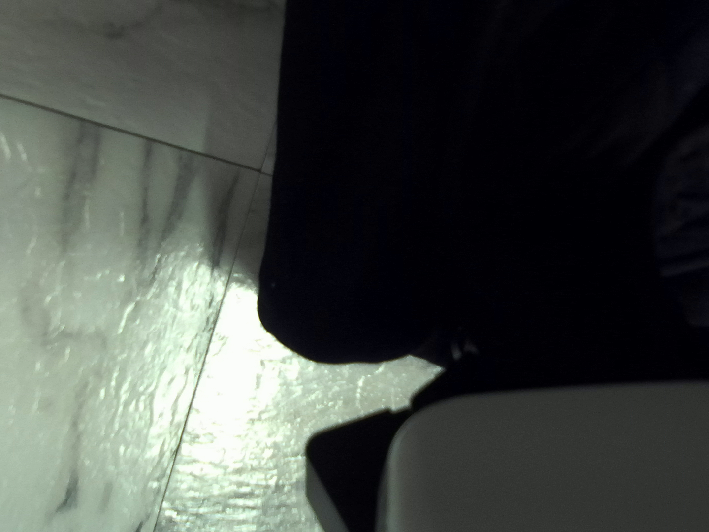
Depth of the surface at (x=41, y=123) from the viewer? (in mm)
120 mm

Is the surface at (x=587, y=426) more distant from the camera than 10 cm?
No

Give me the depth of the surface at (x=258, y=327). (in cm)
16.6 cm

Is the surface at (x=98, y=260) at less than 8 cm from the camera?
No

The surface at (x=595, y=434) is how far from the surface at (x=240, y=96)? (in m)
0.114 m

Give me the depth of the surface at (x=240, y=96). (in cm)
14.0 cm

